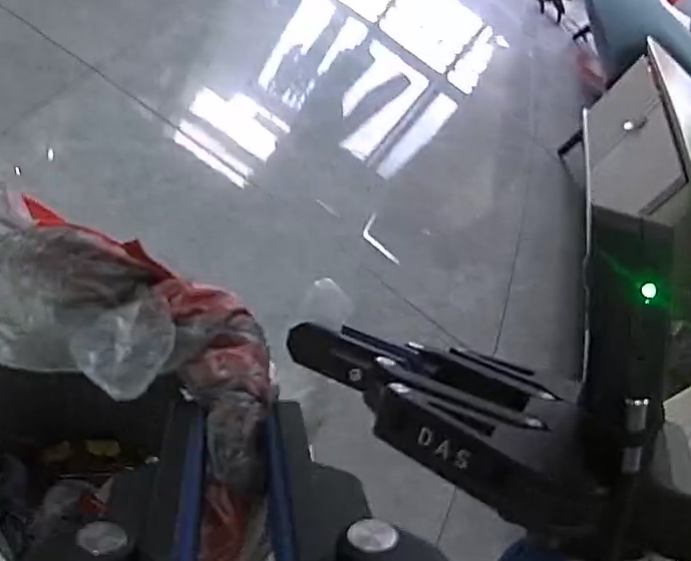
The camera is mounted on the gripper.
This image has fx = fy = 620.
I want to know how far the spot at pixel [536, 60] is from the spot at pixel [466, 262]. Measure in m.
1.216
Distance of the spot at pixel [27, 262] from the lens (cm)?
11.2
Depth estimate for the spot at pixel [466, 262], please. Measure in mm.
1123
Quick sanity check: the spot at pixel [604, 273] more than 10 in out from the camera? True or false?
false
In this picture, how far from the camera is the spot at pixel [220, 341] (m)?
0.120
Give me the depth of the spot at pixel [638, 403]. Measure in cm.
17.4
